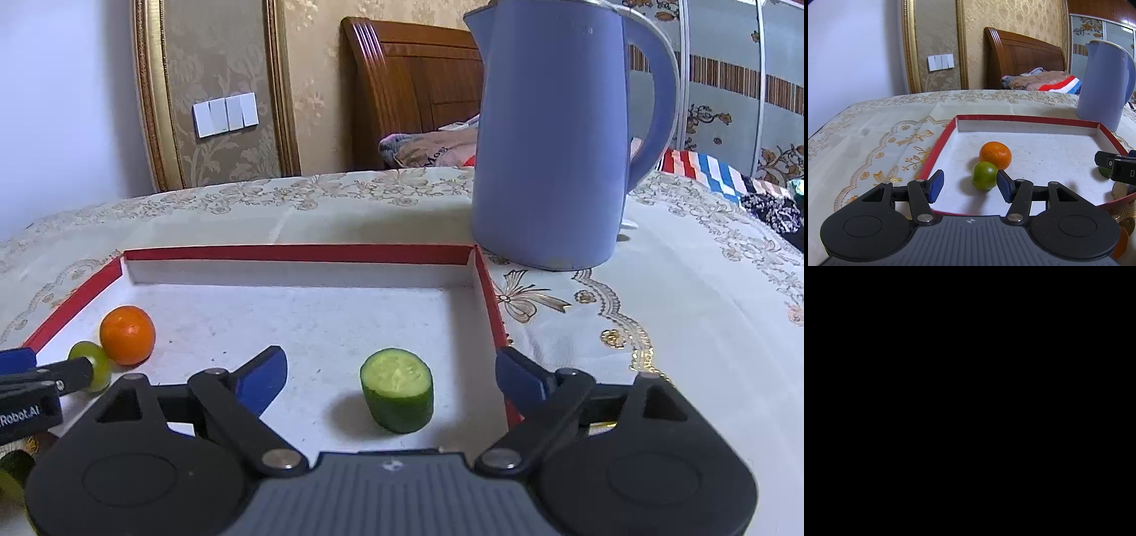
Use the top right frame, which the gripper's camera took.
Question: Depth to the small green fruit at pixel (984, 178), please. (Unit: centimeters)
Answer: 16.6 centimeters

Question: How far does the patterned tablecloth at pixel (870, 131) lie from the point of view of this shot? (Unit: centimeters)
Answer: 32.5 centimeters

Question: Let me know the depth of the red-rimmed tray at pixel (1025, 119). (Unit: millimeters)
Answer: 273 millimeters

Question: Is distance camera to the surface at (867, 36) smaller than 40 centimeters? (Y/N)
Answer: N

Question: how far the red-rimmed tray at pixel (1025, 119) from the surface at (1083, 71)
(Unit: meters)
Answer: 3.599 meters

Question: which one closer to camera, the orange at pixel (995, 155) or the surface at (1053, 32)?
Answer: The orange at pixel (995, 155)

